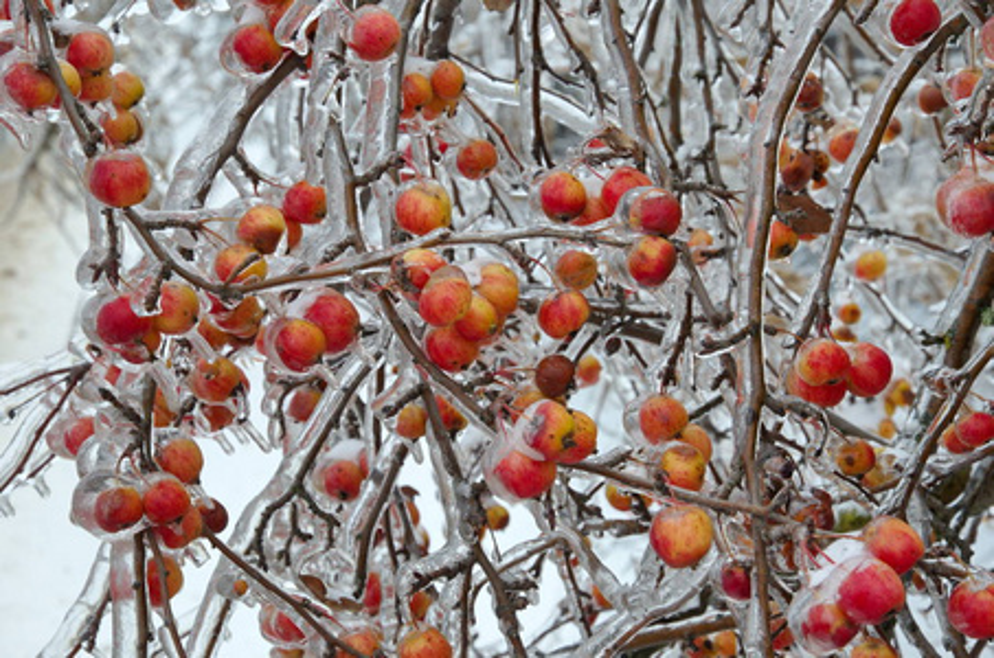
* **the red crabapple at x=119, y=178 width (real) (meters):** 0.025
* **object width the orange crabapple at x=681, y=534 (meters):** 0.024
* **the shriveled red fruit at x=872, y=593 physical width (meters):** 0.024
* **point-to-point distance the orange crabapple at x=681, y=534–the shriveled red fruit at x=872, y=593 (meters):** 0.077
